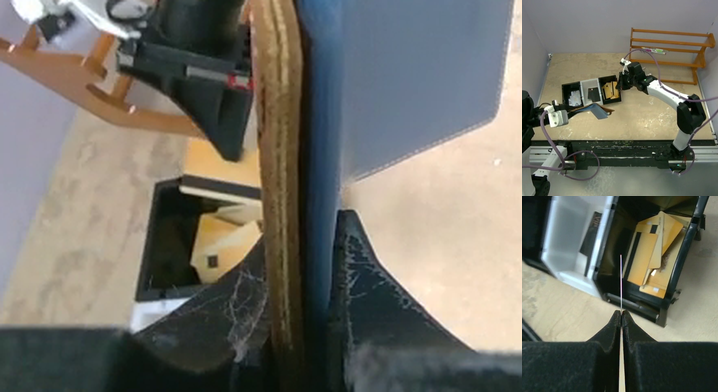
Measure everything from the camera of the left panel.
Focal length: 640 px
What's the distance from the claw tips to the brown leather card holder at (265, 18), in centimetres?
~7.2 centimetres.
